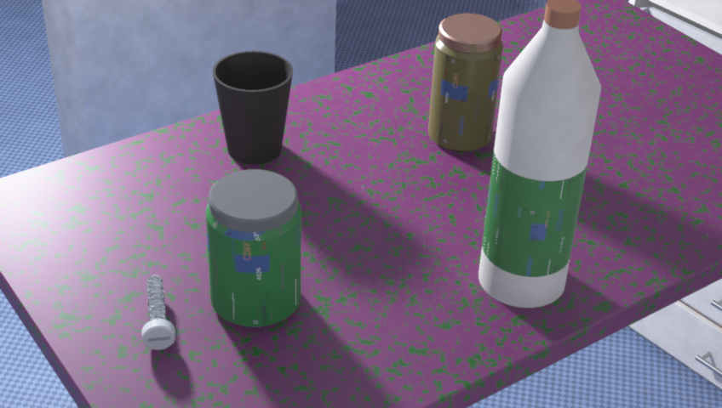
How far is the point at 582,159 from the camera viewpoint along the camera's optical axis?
3.541 feet

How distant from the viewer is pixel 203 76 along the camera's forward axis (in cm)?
278.9

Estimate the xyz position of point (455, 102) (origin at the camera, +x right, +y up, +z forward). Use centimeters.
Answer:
(10.8, 11.5, 133.9)

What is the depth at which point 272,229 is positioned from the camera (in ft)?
3.491

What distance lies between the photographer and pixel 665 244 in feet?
4.127

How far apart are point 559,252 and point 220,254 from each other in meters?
0.324

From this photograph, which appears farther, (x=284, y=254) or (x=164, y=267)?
(x=164, y=267)

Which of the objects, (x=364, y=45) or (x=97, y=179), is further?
(x=364, y=45)

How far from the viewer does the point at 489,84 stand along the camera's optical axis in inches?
52.46

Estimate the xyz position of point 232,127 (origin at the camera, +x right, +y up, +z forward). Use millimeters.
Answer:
(-143, 86, 1318)

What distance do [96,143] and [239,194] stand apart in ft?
5.603

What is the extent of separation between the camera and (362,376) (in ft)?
3.560

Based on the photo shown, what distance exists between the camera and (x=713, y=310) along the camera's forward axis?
2.325m

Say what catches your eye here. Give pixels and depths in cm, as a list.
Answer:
- bottle [540, 163]: 106.5 cm
- jar [465, 82]: 132.1 cm

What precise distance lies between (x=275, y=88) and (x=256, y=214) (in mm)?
262

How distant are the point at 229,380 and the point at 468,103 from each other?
45.1 centimetres

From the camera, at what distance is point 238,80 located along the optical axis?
4.445ft

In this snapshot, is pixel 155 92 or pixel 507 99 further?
pixel 155 92
